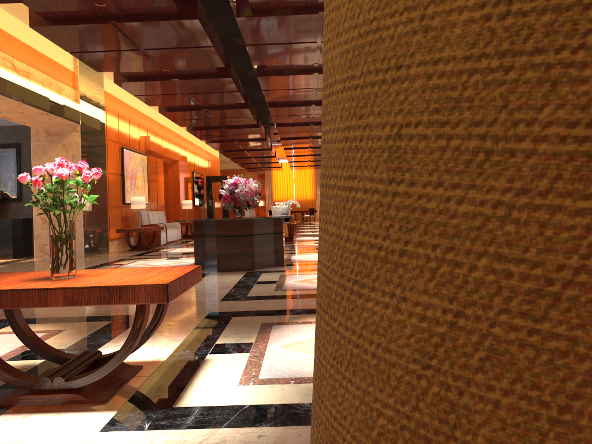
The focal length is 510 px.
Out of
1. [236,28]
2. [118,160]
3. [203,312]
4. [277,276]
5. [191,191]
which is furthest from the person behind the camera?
[191,191]

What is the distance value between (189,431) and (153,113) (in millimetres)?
15248

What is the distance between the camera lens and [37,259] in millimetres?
10537

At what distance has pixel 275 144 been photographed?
85.5ft

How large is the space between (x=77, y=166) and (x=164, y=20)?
451cm

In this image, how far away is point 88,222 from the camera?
35.4 feet

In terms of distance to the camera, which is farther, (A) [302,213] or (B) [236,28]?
(A) [302,213]

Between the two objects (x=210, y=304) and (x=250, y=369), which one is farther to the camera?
(x=210, y=304)

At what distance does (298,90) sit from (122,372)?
8564mm

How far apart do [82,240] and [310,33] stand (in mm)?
6498

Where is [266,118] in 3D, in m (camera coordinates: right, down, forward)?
(-1.06, -3.00, 18.60)

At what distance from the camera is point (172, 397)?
2317 mm

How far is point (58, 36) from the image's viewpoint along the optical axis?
691 centimetres

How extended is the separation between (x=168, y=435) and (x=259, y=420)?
350 mm

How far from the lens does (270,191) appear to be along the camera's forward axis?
34.7 metres

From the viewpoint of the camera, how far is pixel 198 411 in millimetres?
2137

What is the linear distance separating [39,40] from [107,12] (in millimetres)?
3655

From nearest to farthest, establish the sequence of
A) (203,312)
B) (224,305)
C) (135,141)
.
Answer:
(203,312)
(224,305)
(135,141)

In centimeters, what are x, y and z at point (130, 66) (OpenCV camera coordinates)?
(-272, -222, 843)

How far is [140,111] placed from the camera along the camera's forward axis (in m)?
14.8

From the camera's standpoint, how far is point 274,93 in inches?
425

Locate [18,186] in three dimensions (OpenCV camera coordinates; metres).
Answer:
(-6.28, -0.34, 11.60)

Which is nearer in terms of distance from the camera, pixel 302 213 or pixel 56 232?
pixel 56 232
